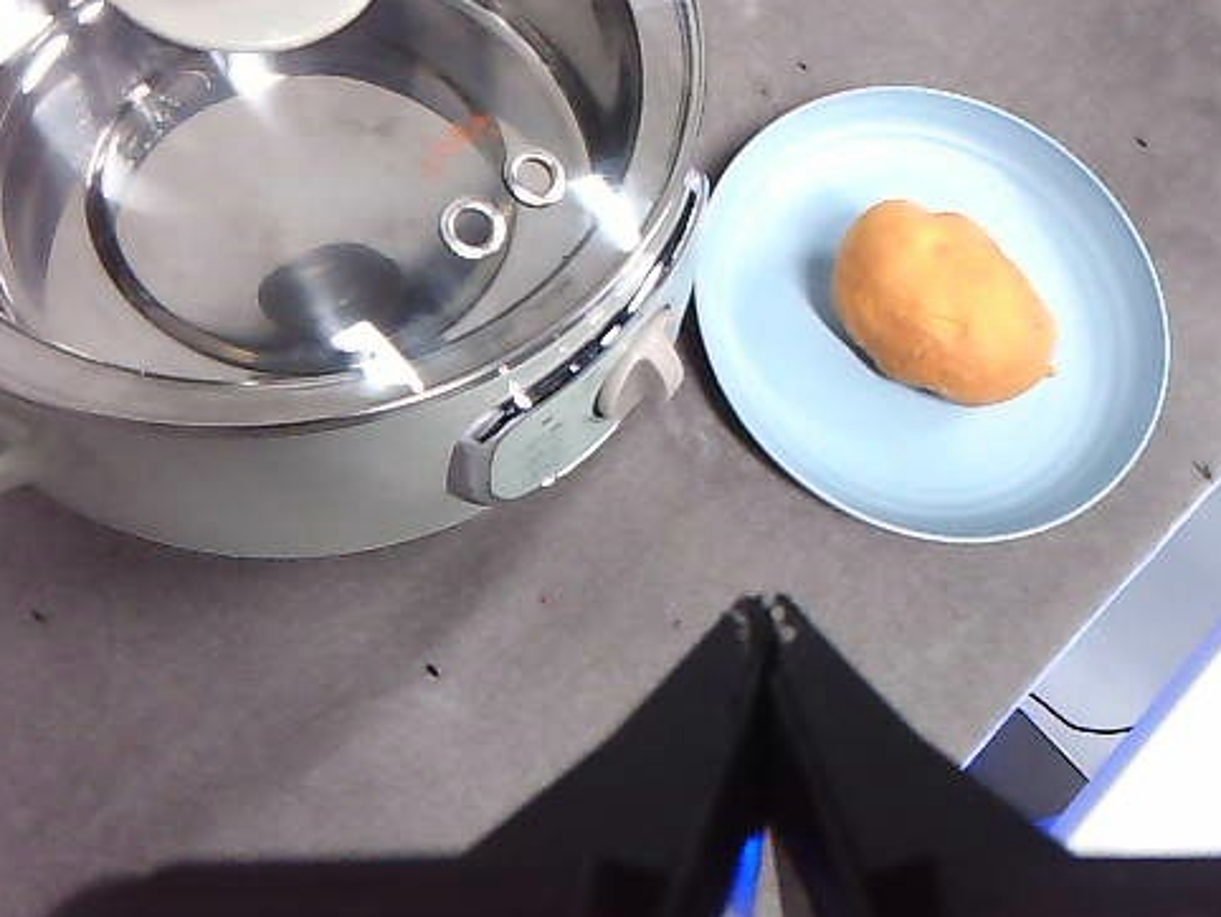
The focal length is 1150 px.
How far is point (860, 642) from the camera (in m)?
0.429
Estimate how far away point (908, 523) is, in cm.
43.7
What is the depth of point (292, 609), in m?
0.391
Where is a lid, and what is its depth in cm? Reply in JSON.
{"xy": [348, 224], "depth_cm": 37.9}
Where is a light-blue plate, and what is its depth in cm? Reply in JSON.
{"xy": [923, 464], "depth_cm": 45.4}
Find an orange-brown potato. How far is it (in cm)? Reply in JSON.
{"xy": [943, 312], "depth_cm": 43.4}
